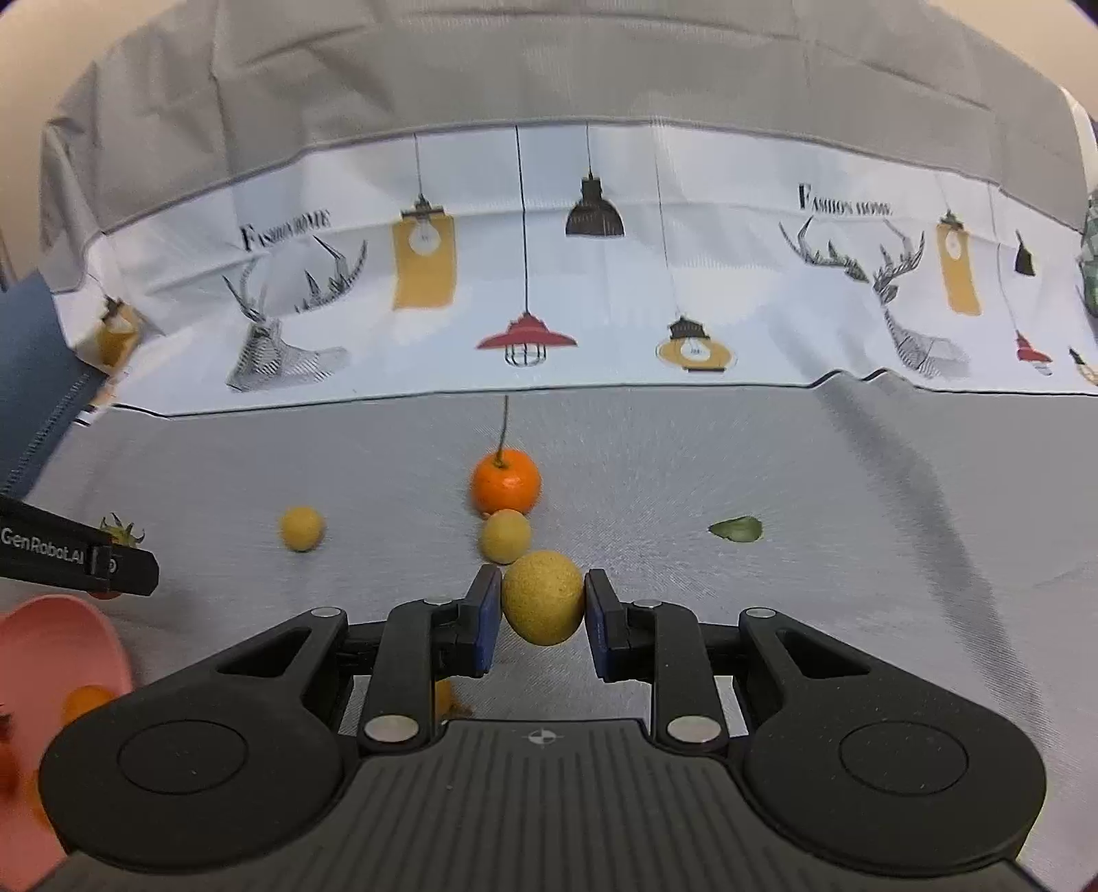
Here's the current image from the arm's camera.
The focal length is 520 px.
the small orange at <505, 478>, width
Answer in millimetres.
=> About 38 mm
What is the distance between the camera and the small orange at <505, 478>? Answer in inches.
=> About 10.7 in
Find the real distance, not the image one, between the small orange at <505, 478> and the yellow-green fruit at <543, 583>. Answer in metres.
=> About 0.146 m
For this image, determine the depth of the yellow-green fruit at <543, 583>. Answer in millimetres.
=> About 129 mm
